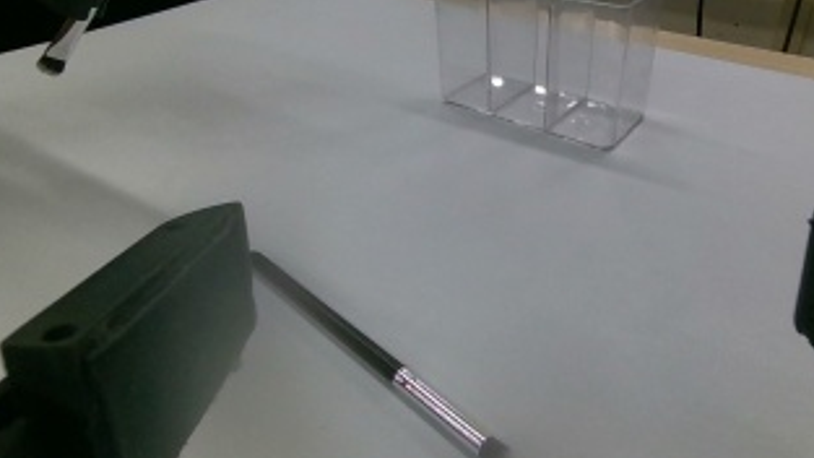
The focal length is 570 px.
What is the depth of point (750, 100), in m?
0.381
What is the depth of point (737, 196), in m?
0.290
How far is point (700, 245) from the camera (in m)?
0.259
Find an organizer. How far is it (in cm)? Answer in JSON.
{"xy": [547, 3], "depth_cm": 30.4}
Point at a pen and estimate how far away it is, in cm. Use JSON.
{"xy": [438, 409], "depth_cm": 19.0}
